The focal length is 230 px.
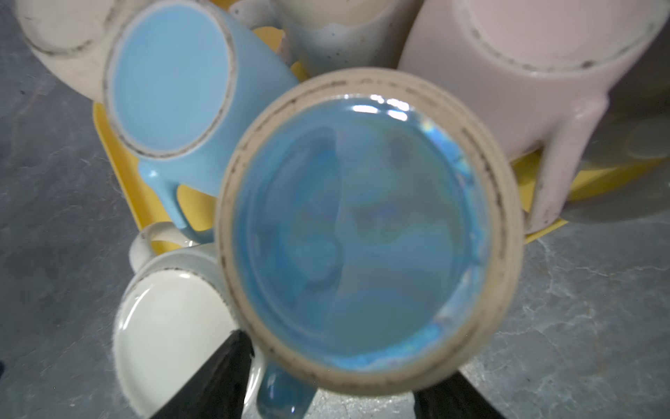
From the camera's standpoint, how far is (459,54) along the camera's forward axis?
0.07 m

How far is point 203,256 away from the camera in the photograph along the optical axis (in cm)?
11.1

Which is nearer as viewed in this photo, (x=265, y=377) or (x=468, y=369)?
(x=265, y=377)

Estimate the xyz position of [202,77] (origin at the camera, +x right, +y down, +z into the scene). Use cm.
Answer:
(-4.3, -4.2, 8.0)

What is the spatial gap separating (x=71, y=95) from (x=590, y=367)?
471 millimetres

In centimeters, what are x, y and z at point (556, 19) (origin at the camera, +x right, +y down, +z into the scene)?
(6.0, -4.6, 6.2)

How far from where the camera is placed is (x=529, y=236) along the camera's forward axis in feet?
0.46

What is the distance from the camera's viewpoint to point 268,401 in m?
0.08

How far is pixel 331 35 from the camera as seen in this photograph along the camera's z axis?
10.4cm

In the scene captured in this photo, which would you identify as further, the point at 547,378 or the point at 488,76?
the point at 547,378

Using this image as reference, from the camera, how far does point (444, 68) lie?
78mm

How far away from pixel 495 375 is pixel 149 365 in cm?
20.3

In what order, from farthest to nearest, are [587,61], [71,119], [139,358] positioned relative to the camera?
[71,119] → [139,358] → [587,61]

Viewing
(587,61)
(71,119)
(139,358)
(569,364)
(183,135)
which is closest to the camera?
(587,61)

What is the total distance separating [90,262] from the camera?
0.22 metres

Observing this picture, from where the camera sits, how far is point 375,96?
57mm

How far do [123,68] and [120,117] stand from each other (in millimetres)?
17

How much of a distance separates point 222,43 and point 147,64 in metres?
0.03

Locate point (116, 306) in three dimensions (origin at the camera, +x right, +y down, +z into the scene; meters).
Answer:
(-0.196, 0.086, 0.217)

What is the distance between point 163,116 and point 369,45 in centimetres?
9.0

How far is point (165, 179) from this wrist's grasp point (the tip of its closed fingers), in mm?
91

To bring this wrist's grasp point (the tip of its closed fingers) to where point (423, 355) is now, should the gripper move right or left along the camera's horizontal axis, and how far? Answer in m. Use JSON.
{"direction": "right", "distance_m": 0.023}

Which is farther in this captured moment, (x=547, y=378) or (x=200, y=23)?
(x=547, y=378)

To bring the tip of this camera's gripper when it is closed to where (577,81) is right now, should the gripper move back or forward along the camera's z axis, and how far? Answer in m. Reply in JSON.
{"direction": "back", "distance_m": 0.031}

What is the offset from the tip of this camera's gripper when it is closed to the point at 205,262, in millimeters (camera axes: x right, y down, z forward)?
(-56, -27, 14)

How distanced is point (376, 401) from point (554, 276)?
14.3cm

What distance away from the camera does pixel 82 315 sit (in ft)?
0.74
